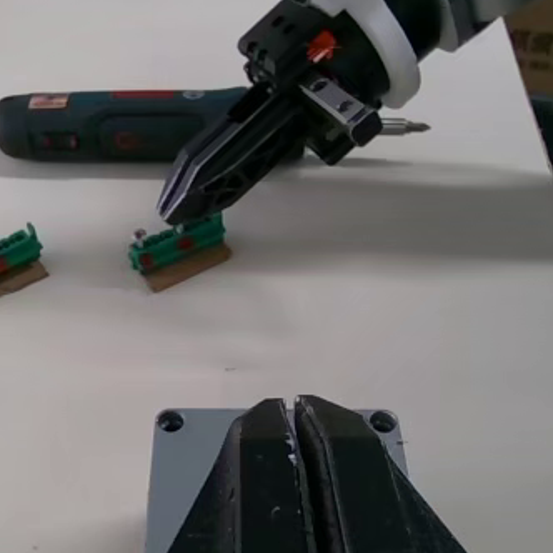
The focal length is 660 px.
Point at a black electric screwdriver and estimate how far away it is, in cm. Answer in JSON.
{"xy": [112, 122], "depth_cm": 34.7}
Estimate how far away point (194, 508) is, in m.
0.072
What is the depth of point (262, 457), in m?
0.074
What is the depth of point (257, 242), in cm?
32.7
